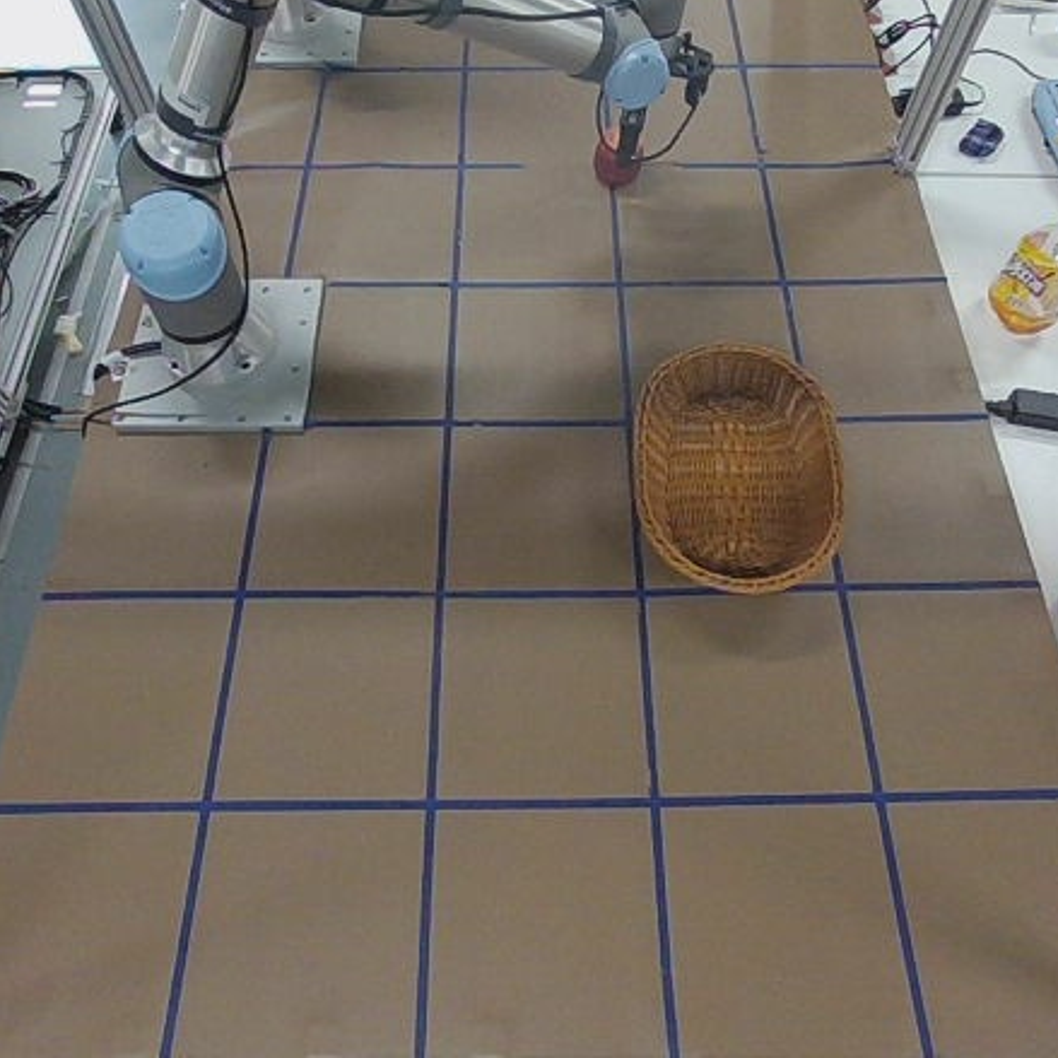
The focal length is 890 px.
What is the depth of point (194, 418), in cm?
117.6
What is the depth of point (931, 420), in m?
1.176
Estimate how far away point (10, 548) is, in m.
1.977
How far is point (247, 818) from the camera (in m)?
0.940
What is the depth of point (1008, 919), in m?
0.886
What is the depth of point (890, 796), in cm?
94.6
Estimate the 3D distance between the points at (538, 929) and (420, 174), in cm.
107.7
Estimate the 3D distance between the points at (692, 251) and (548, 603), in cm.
59.6
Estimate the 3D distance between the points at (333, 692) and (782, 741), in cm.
50.1
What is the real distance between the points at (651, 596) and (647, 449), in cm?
17.8
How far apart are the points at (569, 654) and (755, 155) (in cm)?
87.6
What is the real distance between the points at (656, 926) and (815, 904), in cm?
16.2
